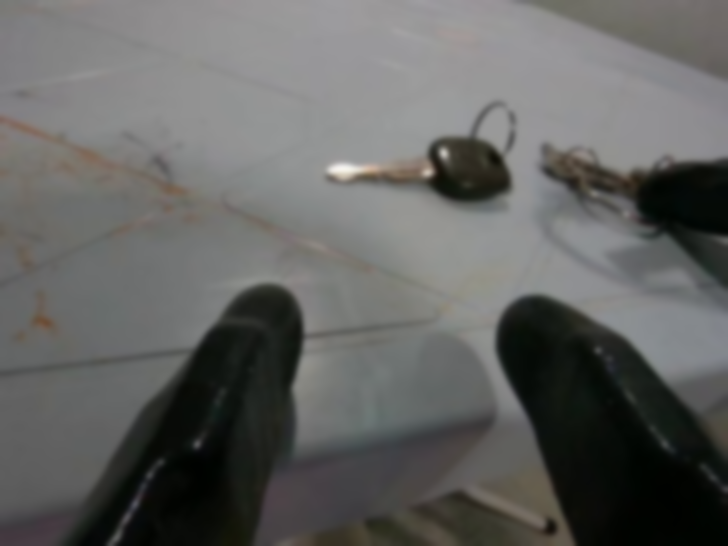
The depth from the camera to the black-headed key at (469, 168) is 18.8 cm.
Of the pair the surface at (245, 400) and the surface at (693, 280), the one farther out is the surface at (693, 280).
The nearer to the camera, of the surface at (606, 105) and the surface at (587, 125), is the surface at (587, 125).
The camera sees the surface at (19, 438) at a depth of 8.5 cm.
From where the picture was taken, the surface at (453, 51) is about 38.4 cm away.
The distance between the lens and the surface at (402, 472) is 11.1 cm.
